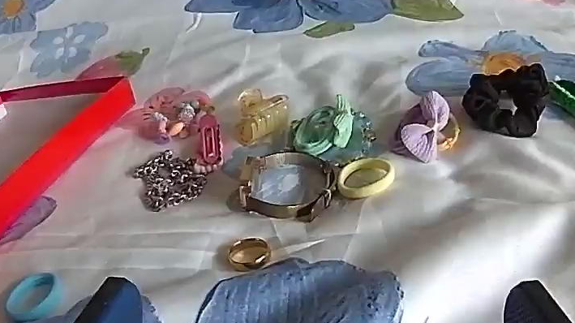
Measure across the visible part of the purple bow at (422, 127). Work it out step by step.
Actual span ≈ 4.7 cm
Opposite edges: (412, 156), (435, 92)
Apparent span = sqrt((435 - 412)^2 + (156 - 92)^2) = 68 px
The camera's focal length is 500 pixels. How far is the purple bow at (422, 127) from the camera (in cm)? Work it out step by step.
Distance from the camera = focal length * actual span / apparent span = 500 * 4.7 / 68 = 34.6 cm
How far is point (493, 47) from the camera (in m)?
0.464
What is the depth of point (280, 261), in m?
0.257
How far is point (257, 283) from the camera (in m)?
0.235
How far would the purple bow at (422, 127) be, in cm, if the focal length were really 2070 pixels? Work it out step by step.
Distance from the camera = focal length * actual span / apparent span = 2070 * 4.7 / 68 = 143.1 cm
